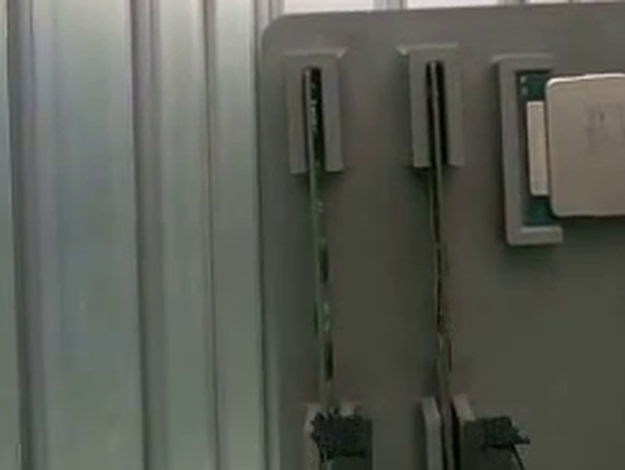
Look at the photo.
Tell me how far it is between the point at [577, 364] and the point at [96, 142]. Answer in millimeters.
Estimated: 171 millimeters.
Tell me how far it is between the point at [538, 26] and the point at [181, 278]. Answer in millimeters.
Estimated: 141 millimeters.
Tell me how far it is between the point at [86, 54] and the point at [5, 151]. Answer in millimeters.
Estimated: 41 millimeters.
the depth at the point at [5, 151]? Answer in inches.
11.8 inches or so.
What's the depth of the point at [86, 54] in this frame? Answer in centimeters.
Close to 29.6 centimeters.
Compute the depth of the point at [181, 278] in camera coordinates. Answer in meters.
Roughly 0.302 meters.
